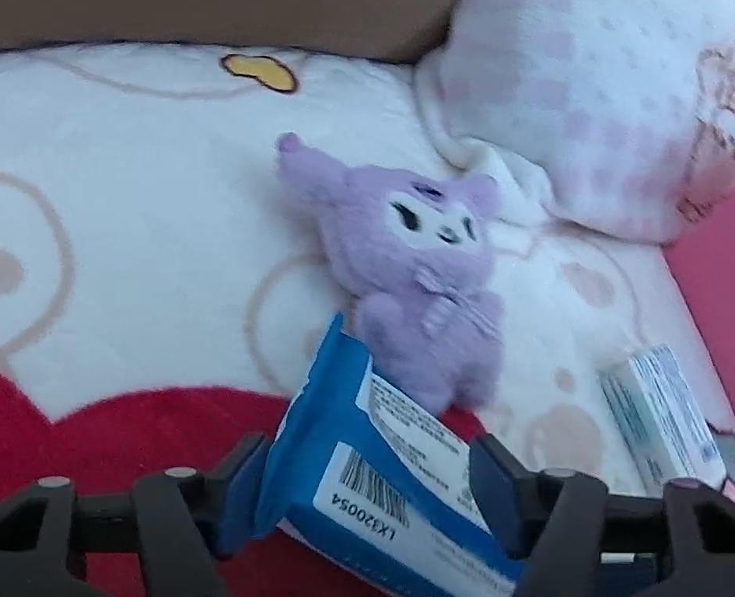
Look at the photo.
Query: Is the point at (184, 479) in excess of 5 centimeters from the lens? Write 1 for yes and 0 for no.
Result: 1
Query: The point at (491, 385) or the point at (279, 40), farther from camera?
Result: the point at (279, 40)
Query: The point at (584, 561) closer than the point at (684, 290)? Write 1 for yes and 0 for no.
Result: 1
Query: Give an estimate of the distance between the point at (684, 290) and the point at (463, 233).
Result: around 20.7 centimeters
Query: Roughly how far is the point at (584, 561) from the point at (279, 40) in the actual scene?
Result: around 28.8 centimeters
